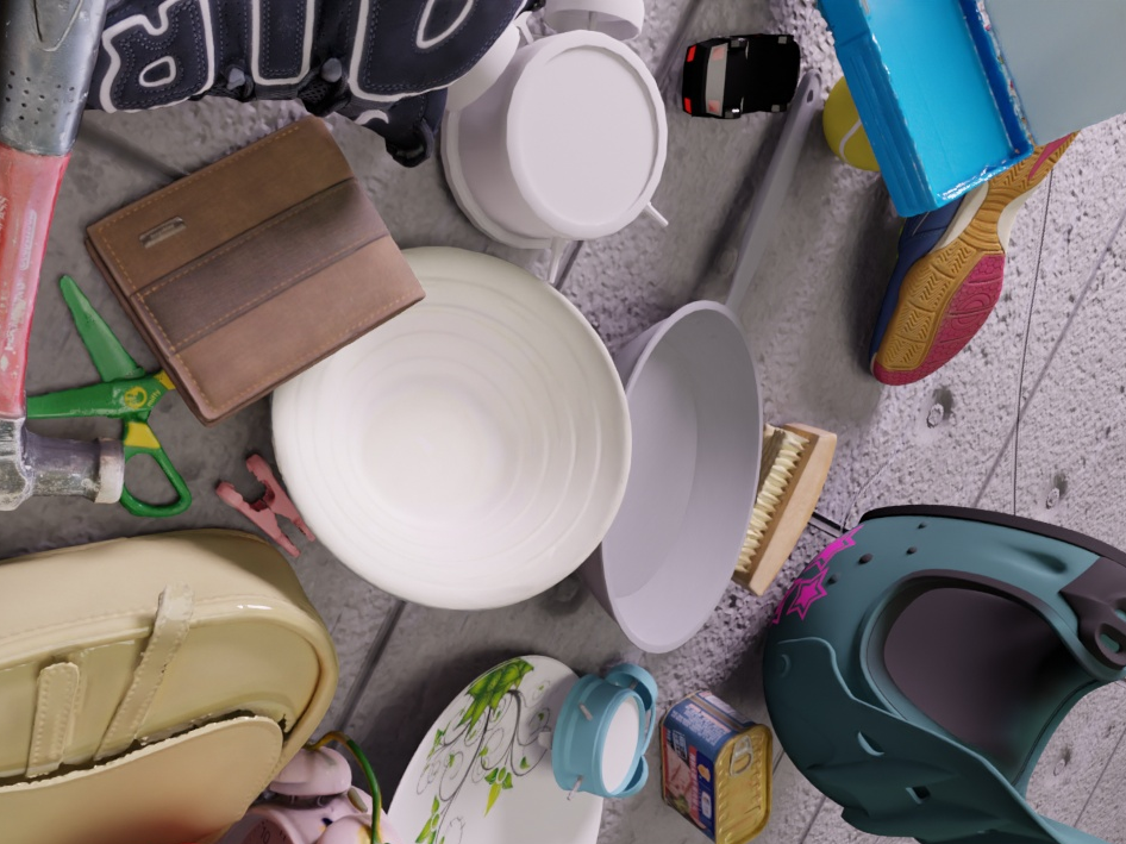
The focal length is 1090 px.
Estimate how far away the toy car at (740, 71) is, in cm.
60.6
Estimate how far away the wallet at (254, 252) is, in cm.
48.0
